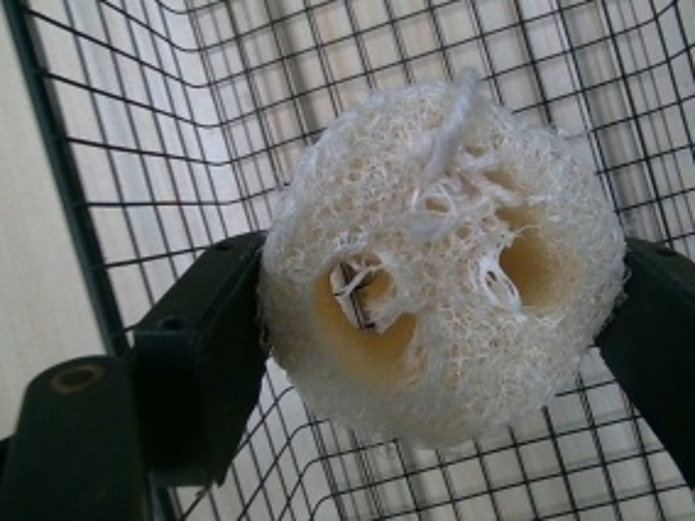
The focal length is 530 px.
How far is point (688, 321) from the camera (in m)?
0.07
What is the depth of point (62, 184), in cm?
10.0
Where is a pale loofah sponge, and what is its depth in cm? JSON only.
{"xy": [439, 284], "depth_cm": 7.2}
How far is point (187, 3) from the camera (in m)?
0.18
